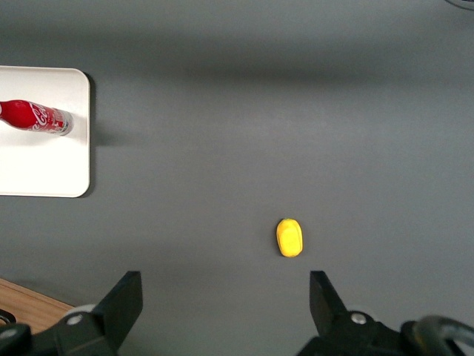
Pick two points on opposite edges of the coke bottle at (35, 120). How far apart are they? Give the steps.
True span ≈ 4.7 cm
Opposite edges: (34, 130), (38, 104)
Span in the image = √((38 − 34)² + (130 − 104)²) = 26 px
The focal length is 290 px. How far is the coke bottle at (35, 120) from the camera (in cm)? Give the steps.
Depth = focal length × true span ÷ span in the image = 290 × 4.7 ÷ 26 = 52.4 cm
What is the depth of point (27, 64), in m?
0.588
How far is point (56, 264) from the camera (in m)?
0.614
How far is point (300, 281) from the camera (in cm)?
62.3
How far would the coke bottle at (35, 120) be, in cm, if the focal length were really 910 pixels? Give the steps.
Depth = focal length × true span ÷ span in the image = 910 × 4.7 ÷ 26 = 164.5 cm
